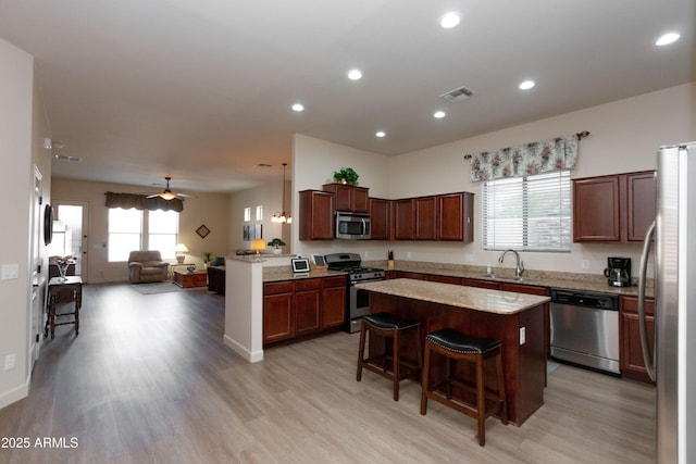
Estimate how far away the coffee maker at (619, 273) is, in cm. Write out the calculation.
Edges: (617, 256), (617, 287)
Physical span ≈ 33.3 cm
Apparent span = 287 - 256 = 31 px
Focal length ≈ 330 px
Depth = focal length × physical span / apparent span = 330 × 33.3 / 31 = 354.5 cm
